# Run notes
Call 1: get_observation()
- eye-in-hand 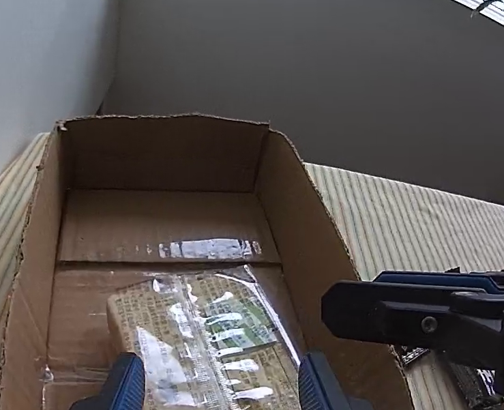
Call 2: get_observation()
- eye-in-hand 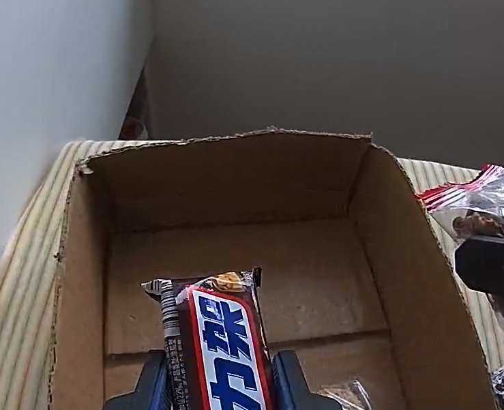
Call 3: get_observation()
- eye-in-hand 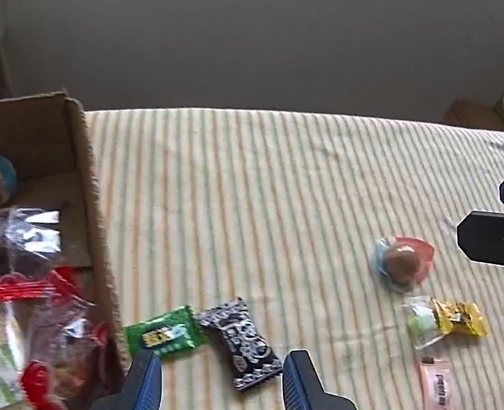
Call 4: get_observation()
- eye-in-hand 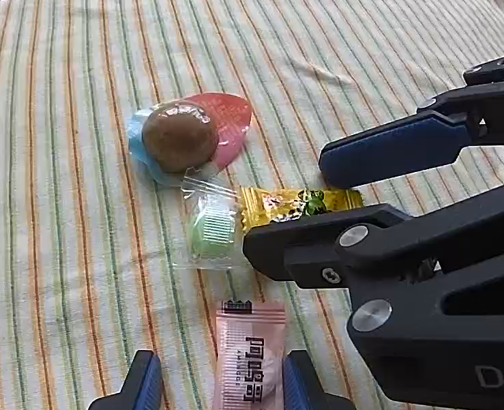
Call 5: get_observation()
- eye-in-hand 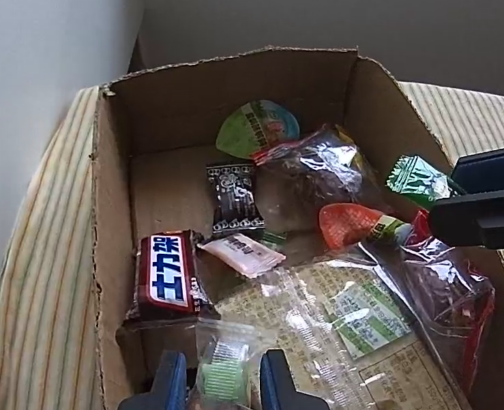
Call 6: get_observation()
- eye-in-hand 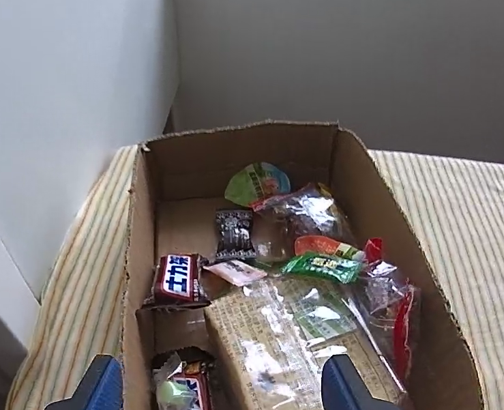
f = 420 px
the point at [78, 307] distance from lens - 260 millimetres
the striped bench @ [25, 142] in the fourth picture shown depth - 151 millimetres
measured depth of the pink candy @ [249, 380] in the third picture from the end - 116 millimetres
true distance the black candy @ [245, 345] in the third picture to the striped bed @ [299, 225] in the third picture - 95 millimetres
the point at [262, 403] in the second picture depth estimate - 96 millimetres
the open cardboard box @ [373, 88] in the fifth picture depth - 243 millimetres
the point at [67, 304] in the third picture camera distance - 164 millimetres
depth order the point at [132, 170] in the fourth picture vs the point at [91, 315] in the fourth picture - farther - the point at [132, 170] in the fourth picture
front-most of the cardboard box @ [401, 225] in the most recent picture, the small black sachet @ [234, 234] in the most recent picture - the cardboard box
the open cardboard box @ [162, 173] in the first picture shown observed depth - 312 millimetres
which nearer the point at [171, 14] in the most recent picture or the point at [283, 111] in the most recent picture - the point at [171, 14] in the most recent picture
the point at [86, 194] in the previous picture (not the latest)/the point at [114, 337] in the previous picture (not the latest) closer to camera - the point at [114, 337] in the previous picture (not the latest)
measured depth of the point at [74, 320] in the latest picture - 253 millimetres
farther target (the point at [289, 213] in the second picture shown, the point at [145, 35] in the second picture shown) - the point at [145, 35] in the second picture shown
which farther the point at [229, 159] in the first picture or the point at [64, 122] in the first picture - the point at [229, 159] in the first picture
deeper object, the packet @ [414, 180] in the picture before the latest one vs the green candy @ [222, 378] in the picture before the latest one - the packet
